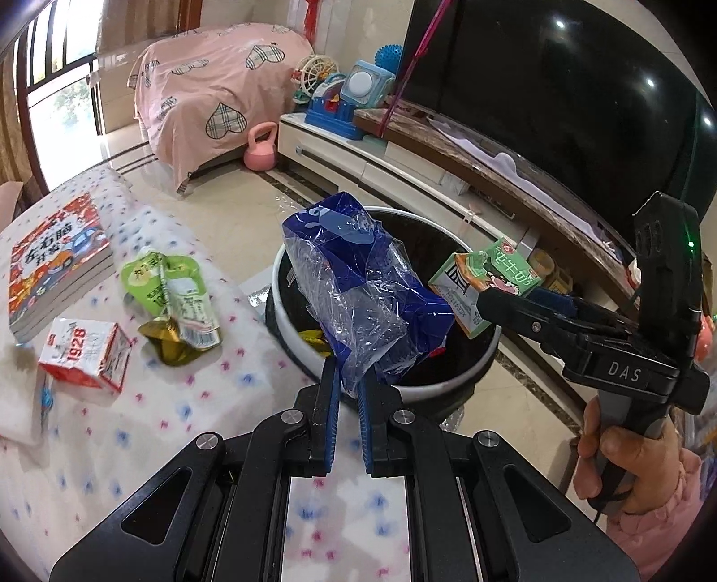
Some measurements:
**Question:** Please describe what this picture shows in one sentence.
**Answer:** A gripper holds a crumpled blue and clear plastic wrapper over a round bin in a living room, while a hand at the right holds another gripper with a green carton, and a spotted tablecloth with a book and packages is at the left.

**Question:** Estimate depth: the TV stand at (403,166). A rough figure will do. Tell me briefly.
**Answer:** Roughly 86 centimeters.

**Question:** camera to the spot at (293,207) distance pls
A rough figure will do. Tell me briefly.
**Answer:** That's 113 centimeters.

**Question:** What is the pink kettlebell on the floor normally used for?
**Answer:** It is normally used for strength exercises and fitness training.

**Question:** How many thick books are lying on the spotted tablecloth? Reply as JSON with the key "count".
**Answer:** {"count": 1}

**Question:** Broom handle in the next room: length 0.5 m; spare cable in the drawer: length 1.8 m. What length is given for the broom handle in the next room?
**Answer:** The broom handle's length is given as 0.5 m.

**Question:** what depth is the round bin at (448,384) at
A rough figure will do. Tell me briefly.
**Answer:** It's 17 centimeters away.

